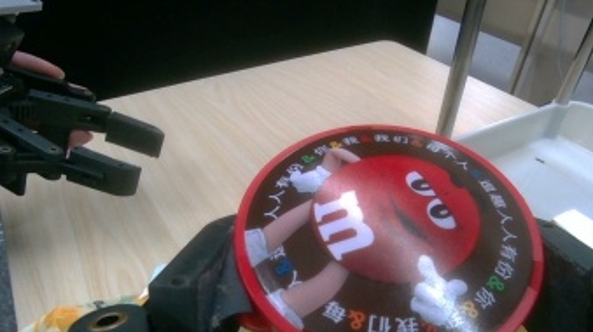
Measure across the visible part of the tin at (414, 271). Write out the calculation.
Actual span ≈ 5.9 cm
Edge pixels: (240, 271), (541, 271)
Span in the image = 541 - 240 = 301 px
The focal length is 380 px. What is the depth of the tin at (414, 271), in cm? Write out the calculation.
Distance from the camera = focal length · actual span / span in the image = 380 · 5.9 / 301 = 7.4 cm
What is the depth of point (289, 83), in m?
0.53
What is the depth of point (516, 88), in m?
1.61
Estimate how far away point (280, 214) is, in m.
0.08
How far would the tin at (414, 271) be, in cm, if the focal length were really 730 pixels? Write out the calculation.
Distance from the camera = focal length · actual span / span in the image = 730 · 5.9 / 301 = 14.3 cm
